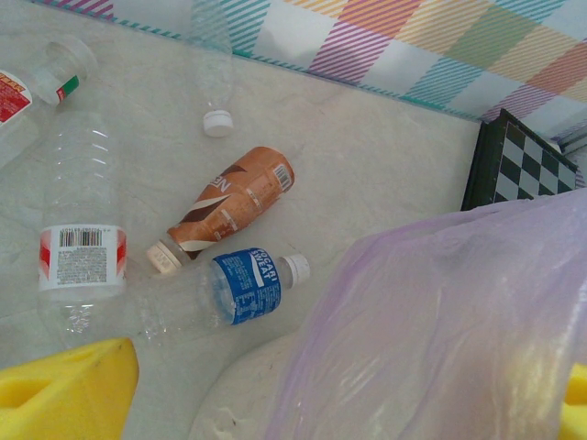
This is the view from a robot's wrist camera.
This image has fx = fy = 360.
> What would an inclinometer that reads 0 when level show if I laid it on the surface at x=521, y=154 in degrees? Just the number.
0
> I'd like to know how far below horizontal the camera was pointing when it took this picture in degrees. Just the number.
59
